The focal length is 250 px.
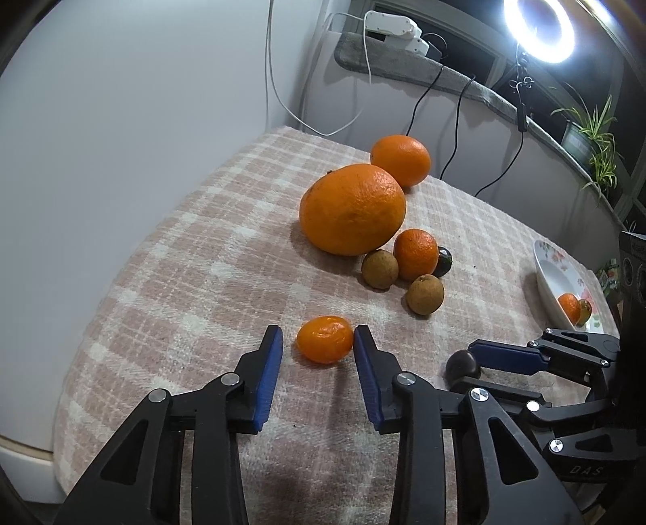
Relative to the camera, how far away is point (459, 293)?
0.588 ft

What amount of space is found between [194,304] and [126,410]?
0.07 meters

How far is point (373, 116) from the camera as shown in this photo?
437 mm

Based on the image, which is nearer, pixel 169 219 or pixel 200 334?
pixel 200 334

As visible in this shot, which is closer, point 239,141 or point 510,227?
point 239,141

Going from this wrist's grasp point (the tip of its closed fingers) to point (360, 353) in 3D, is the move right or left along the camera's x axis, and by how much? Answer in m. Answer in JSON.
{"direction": "right", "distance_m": 0.018}

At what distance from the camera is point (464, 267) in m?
0.20

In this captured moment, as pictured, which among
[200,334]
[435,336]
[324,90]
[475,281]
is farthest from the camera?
[324,90]

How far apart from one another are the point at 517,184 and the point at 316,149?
517mm

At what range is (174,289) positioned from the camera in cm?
12.8

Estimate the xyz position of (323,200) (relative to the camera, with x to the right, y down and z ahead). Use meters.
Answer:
(0.003, -0.040, 0.143)

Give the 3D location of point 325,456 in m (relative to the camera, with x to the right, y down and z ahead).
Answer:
(0.003, 0.085, 0.089)

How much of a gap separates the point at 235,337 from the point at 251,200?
0.12 meters

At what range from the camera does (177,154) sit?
6.02 inches

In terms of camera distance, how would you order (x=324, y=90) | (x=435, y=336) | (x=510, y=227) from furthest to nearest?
(x=324, y=90)
(x=510, y=227)
(x=435, y=336)

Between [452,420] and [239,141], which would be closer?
[452,420]

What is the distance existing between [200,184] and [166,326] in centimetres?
14.0

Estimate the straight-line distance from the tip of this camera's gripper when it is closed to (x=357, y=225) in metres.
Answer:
0.06

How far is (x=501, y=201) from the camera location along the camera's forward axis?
0.49m

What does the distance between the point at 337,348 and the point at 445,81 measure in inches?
20.43

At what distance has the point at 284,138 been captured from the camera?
300 millimetres

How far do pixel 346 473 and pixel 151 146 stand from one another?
215 mm

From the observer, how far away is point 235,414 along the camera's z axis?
0.213 feet

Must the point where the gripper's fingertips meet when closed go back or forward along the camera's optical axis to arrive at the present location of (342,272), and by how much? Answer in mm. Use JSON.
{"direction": "forward", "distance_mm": 36}

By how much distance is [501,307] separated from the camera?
0.590 ft

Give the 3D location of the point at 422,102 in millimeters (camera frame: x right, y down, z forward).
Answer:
(209, -335, 387)

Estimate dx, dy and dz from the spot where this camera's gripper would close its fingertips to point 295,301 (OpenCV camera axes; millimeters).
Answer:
(-13, -16, 13)
